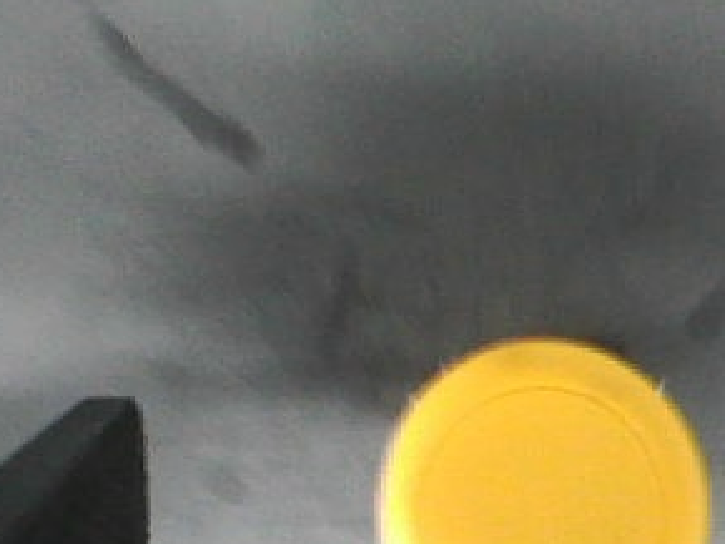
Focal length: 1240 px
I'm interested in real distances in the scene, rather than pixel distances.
What distance is there between the spot at column 568, row 304 and the spot at column 219, row 344?

about 6.3 cm

What's the z-distance of the spot at column 447, row 136 from the camera?

about 22.8 cm

The spot at column 492, row 194 is how far from the camera?

about 22.5 cm

How far from the spot at column 635, row 114 is the spot at column 492, row 194?

about 3.0 cm

If I'm looking through this camera, how far away is the spot at column 635, row 114?

about 22.3 cm

How far into the scene is the spot at column 568, row 304, counting from the camera?

about 22.2 cm

Check: the spot at column 219, row 344 nearer than 10 cm to camera? Answer yes or no.

no

At what distance from the camera does the spot at column 11, row 307 appear?

about 23.6 cm

